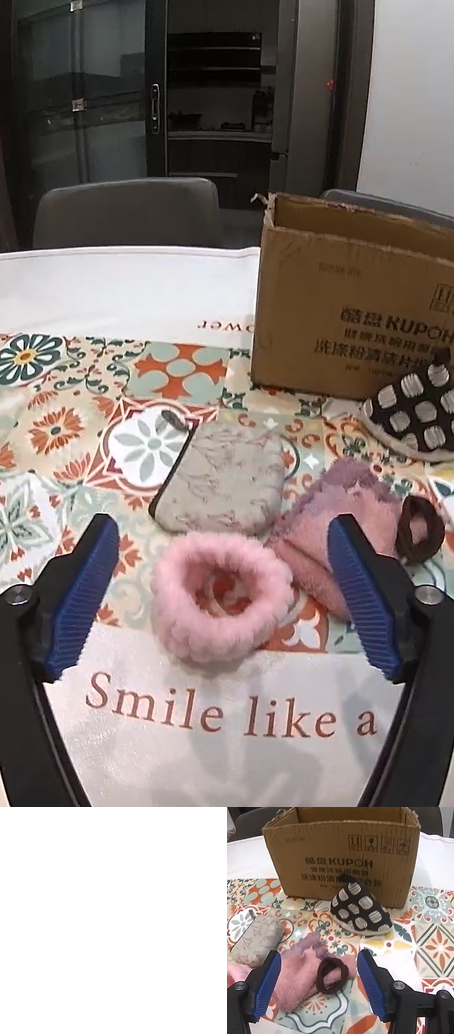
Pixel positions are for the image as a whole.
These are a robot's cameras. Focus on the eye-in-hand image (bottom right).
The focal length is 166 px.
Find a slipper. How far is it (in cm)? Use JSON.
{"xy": [360, 913], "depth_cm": 22.4}
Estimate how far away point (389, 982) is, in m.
0.08
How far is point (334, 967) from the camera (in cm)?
21.2
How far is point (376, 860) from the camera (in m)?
0.21
